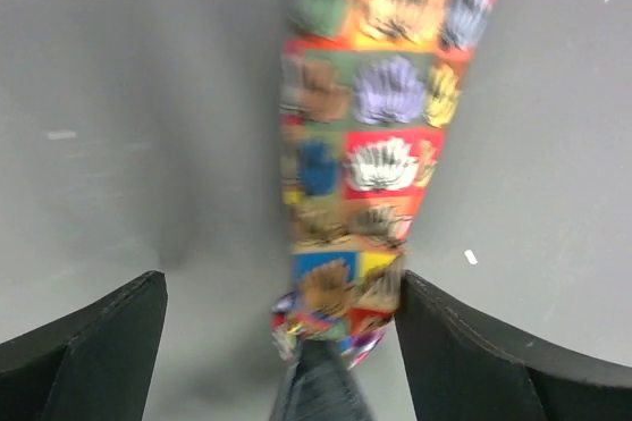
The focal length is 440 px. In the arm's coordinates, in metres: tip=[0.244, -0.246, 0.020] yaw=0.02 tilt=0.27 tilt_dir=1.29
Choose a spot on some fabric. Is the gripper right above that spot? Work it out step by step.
Fabric: pixel (388, 23)
Spot straight below the gripper: (275, 258)
Error right in the image ≈ 0.025 m
Error up in the image ≈ 0.081 m
Image right, in the arm's axes = (cos(yaw), sin(yaw)) = (cos(0.02), sin(0.02)) = (1.000, 0.020)
Image up, in the arm's axes = (-sin(yaw), cos(yaw)) = (-0.020, 1.000)
Move = error right · image right + error up · image up = 0.025 · (1.000, 0.020) + 0.081 · (-0.020, 1.000) = (0.023, 0.082) m
Goal = tip + move = (0.244, -0.246) + (0.023, 0.082) = (0.267, -0.164) m
Distance to move = √(0.023² + 0.082²) = 0.085 m
Lined up (within 0.02 m)? 0.085 ≥ 0.02, so no
